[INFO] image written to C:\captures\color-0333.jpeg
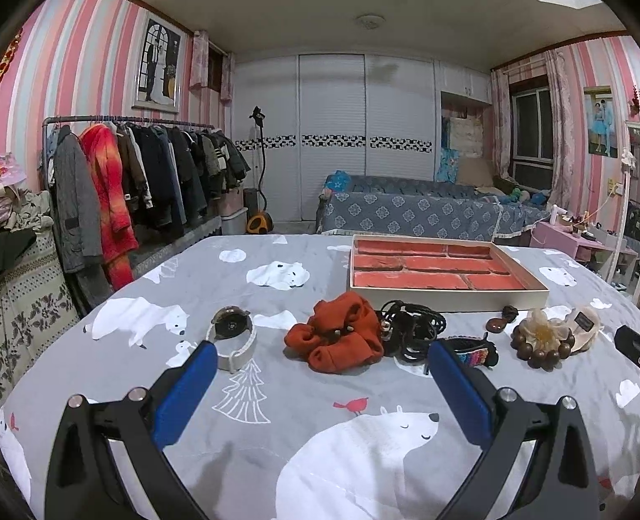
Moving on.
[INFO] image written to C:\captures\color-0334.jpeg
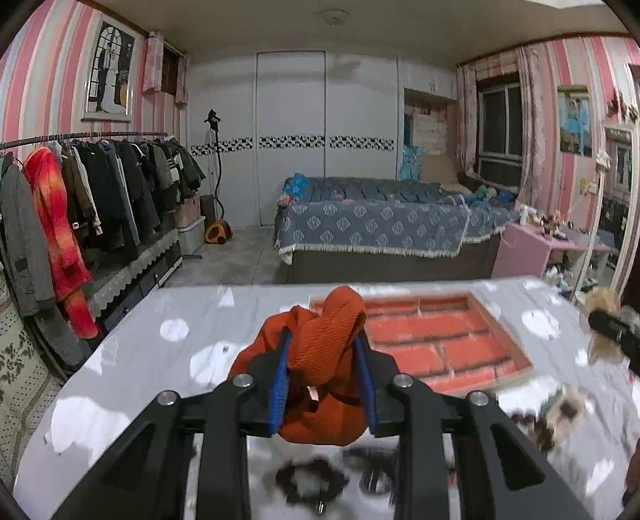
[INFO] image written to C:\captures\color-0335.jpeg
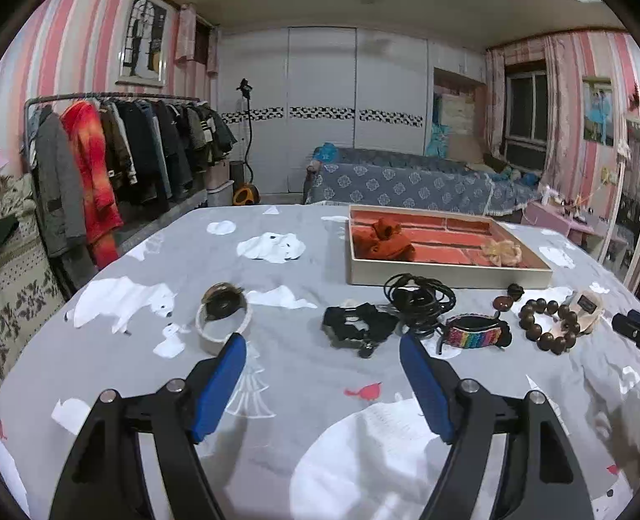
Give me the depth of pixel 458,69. approx. 250.8 centimetres
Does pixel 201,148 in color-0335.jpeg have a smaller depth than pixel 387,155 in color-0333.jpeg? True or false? true
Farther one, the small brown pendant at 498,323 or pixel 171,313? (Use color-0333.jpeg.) pixel 171,313
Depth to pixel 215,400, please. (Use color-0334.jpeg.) approx. 6.0 centimetres
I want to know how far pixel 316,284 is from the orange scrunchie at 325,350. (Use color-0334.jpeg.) approx. 157.6 centimetres
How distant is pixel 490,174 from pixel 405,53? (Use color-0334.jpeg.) approx. 208.6 centimetres
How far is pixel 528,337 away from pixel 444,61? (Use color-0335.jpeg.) approx. 399.2 centimetres
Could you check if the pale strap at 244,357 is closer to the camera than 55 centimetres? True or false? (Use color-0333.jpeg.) true
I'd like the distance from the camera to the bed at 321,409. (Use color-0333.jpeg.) approx. 18.9 centimetres
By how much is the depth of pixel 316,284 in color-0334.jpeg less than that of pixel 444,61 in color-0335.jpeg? 81.6 centimetres
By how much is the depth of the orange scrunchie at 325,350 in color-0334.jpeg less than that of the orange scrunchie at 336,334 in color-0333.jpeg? 14.5 centimetres
